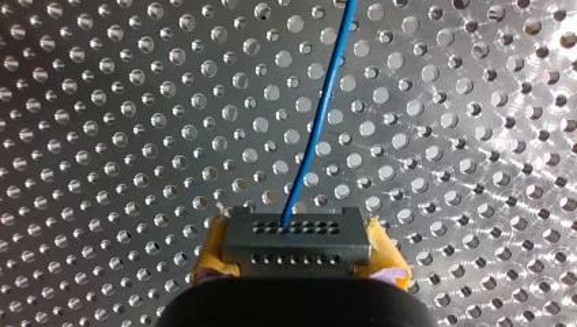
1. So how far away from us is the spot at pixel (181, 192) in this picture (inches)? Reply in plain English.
The spot at pixel (181, 192) sits 10.2 inches from the camera.
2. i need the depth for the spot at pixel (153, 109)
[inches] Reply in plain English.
The depth of the spot at pixel (153, 109) is 9.9 inches.
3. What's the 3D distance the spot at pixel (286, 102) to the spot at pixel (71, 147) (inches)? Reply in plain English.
As the crow flies, the spot at pixel (286, 102) to the spot at pixel (71, 147) is 5.5 inches.
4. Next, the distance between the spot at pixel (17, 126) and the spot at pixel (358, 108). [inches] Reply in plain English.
Straight-line distance, the spot at pixel (17, 126) to the spot at pixel (358, 108): 8.5 inches.
